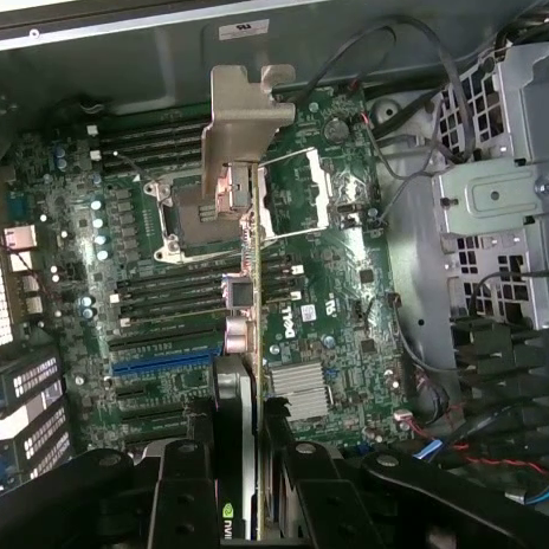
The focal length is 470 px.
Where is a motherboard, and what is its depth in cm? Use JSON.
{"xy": [133, 257], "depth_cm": 38.2}
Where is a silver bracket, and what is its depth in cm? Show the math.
Location: (482, 198)
Edges: (496, 158), (505, 230)
Apparent span = √((505 − 496)² + (230 − 158)²) = 73 px
True span ≈ 4.9 cm
Distance from the camera = focal length × true span / apparent span = 470 × 4.9 / 73 = 31.5 cm
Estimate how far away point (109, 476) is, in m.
0.094
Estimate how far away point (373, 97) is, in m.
0.401
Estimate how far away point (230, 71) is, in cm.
13.6
